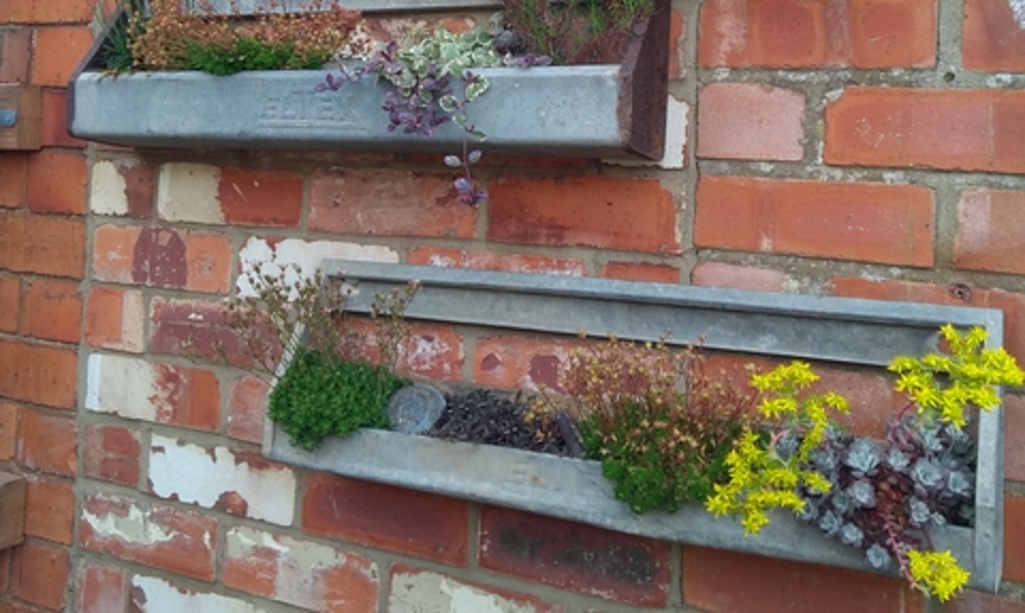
The object referred to as the red brick seen at (816,218) is roughly 0.22m long.
Out of the galvanized metal trough planter seen at (654,319) and the yellow flower cluster seen at (936,573), closest to the camera is the yellow flower cluster.
From the viewpoint of this photo, the red brick seen at (816,218) is 1.29m away.
